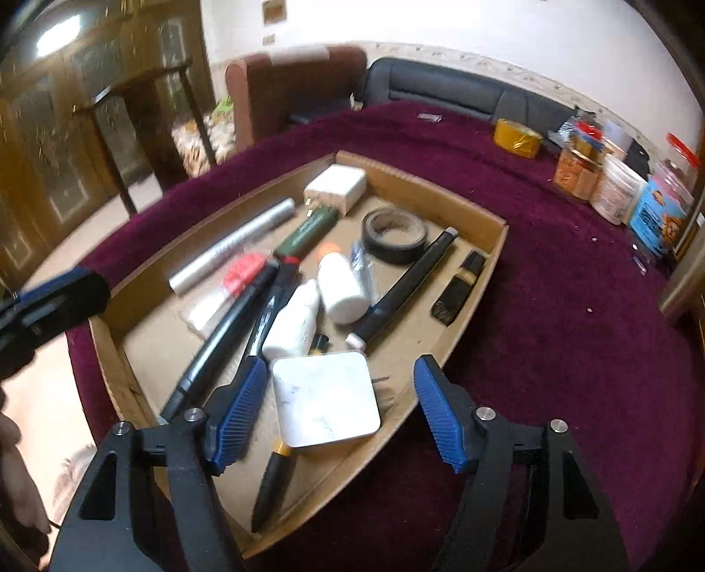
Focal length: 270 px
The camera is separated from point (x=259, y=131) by 116.2 centimeters.
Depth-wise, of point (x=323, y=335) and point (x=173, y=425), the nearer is point (x=173, y=425).
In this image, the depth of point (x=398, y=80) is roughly 118.0 centimeters.
